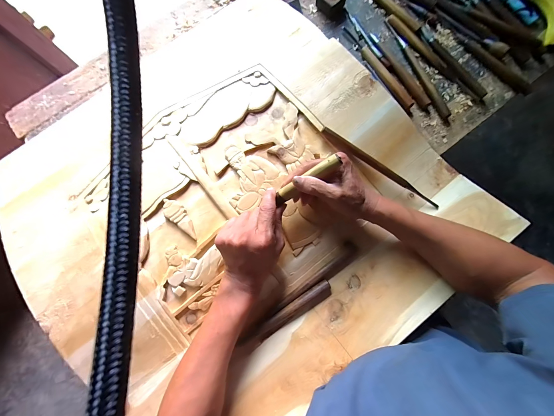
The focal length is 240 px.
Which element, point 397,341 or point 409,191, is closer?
point 397,341

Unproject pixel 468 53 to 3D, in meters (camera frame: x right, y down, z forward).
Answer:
(0.410, -0.332, 0.510)

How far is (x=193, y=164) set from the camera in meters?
0.40

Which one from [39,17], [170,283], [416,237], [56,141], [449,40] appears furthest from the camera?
[39,17]

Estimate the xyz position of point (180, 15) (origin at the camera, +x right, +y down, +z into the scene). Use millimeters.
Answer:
(-215, -430, 531)

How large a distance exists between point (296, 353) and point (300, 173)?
28.8 cm

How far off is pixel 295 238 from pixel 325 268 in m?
0.07

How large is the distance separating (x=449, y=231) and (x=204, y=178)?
0.38m

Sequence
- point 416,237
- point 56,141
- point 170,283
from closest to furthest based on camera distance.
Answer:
point 416,237, point 170,283, point 56,141

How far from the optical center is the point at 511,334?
0.27m

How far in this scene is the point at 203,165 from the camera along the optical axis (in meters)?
0.40

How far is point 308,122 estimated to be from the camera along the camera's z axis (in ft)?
1.37

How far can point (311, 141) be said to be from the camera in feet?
1.37

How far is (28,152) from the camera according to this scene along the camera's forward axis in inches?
17.89

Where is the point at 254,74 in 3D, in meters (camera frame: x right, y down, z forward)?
(-0.041, -0.241, 0.430)

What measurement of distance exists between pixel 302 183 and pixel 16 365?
1256 mm

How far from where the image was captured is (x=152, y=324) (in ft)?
1.26

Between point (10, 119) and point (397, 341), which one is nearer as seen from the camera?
point (397, 341)

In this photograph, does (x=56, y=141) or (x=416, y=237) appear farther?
(x=56, y=141)

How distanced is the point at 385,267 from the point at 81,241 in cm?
50.1

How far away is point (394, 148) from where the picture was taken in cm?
42.9

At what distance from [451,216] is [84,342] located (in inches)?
25.39

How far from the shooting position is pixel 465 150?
3.409 feet
